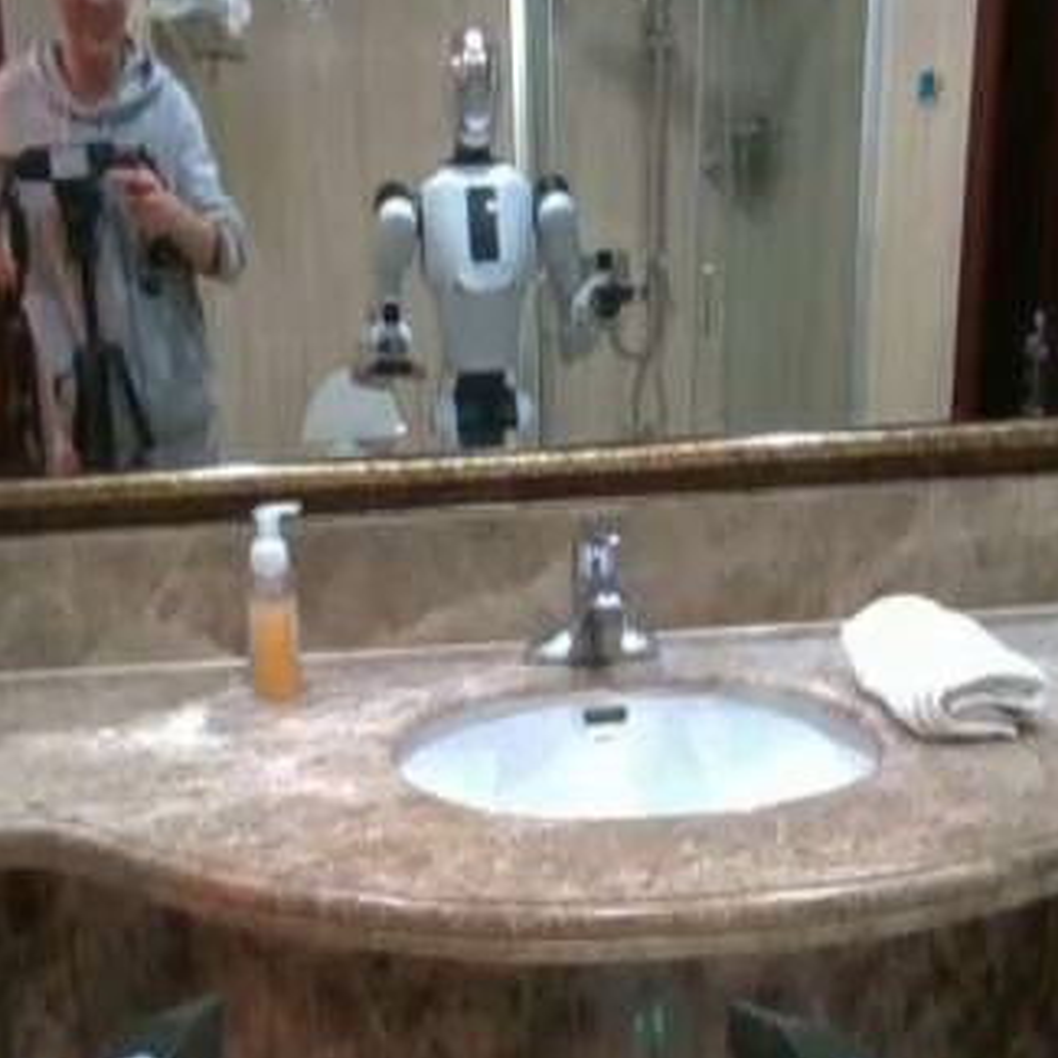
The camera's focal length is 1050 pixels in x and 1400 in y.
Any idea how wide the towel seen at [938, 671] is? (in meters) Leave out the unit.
0.088

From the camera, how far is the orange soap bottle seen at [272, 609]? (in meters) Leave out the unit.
0.922

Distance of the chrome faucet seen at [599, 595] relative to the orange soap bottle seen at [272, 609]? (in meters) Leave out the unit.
0.288

